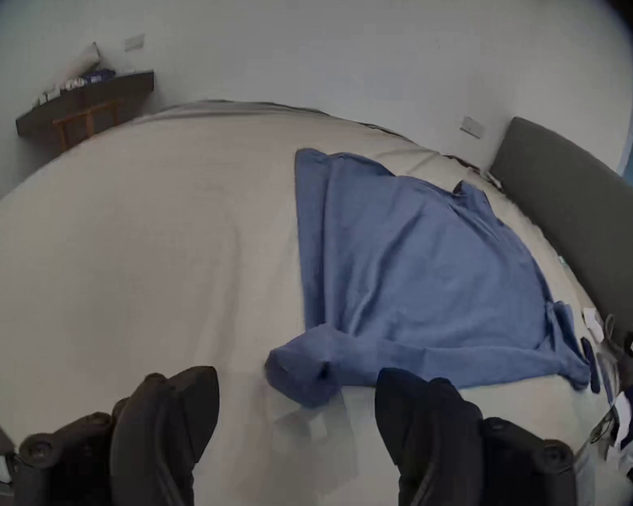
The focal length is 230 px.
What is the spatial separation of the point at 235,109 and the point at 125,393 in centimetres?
110.0

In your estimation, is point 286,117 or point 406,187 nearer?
point 406,187

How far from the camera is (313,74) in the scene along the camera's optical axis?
1014 millimetres

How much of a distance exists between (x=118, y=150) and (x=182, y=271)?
52.1cm

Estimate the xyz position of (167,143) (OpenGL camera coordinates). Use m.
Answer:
(-0.363, 0.282, -0.455)

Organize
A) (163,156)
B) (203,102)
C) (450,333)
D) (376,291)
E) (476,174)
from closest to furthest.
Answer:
(450,333) < (376,291) < (163,156) < (203,102) < (476,174)

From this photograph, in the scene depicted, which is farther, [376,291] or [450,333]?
[376,291]

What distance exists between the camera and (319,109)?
3.774 ft

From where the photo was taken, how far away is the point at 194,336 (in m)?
0.15

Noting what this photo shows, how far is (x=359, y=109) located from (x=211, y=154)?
1.04m

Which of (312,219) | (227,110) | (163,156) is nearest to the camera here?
(312,219)

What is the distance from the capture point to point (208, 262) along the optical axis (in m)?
0.21

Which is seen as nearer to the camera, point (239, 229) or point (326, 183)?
point (239, 229)

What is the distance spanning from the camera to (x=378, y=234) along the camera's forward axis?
31.9cm

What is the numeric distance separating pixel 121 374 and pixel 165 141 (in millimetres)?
581

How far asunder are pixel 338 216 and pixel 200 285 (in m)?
0.21

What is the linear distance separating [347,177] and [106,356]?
0.46m

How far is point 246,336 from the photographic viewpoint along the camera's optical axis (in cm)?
16.6

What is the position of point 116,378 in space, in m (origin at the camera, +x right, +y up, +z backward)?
(-0.145, -0.090, -0.106)

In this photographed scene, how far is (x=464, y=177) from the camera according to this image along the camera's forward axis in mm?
893

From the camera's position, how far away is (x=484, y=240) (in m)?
0.42

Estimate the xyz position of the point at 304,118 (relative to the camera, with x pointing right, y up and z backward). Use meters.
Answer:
(-0.044, 0.587, -0.899)

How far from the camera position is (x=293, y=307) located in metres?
0.20
